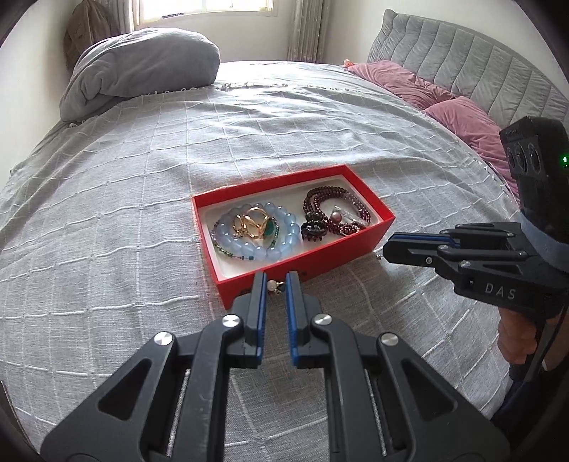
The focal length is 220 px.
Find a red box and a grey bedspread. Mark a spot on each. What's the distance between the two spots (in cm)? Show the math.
Red box: pixel (317, 258), depth ≈ 17.5 cm
Grey bedspread: pixel (101, 258), depth ≈ 19.4 cm
Offset across the image ≈ 23.6 cm
Depth offset = 19.4 − 17.5 = 1.9 cm
Straight-line distance = √(offset across the image² + depth offset²) = √(23.6² + 1.9²) = 23.7 cm
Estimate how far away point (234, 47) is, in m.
1.637
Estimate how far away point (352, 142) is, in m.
0.389
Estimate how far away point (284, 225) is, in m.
0.198
